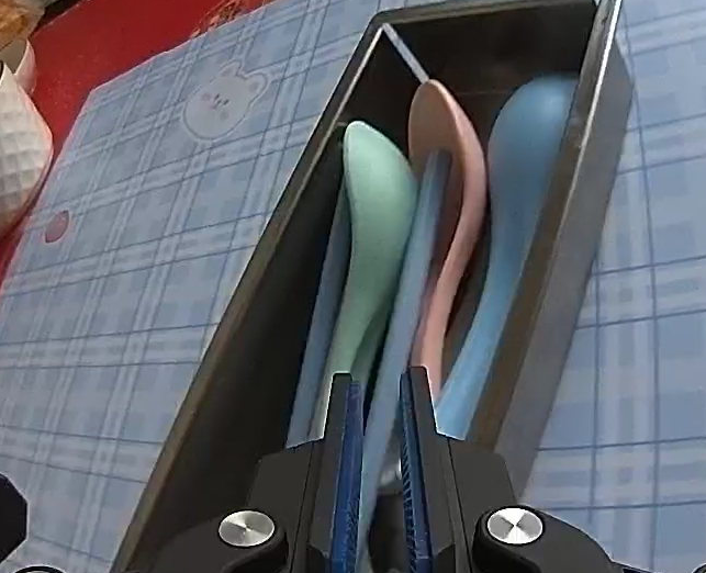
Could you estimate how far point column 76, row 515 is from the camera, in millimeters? 258 millimeters
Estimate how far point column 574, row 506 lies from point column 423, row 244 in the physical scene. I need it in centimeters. 8.3 centimeters
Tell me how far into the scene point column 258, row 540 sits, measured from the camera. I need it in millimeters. 81 millimeters
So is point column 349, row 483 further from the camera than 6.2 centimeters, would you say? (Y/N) Y
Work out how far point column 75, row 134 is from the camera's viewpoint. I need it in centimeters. 45.4 centimeters
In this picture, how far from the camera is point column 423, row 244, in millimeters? 190 millimeters
